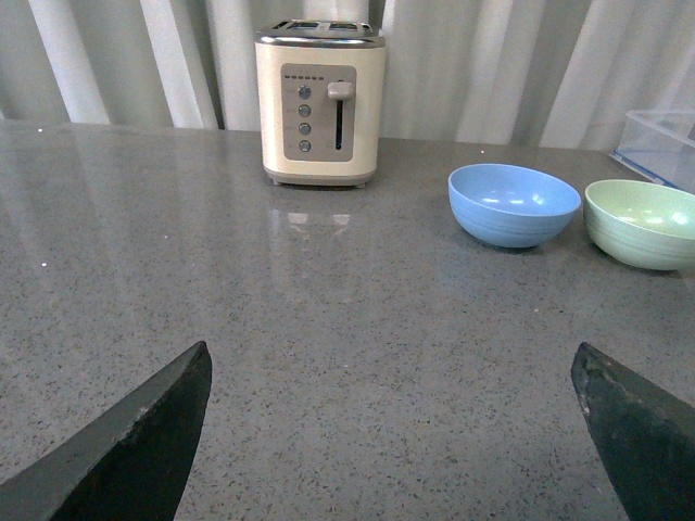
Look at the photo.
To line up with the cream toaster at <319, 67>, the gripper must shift left.
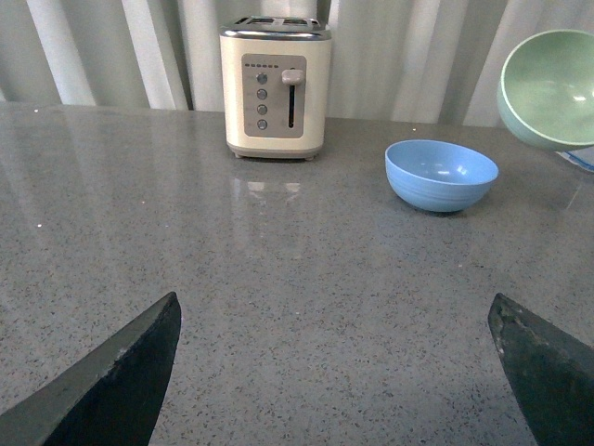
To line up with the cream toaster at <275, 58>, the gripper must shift left.
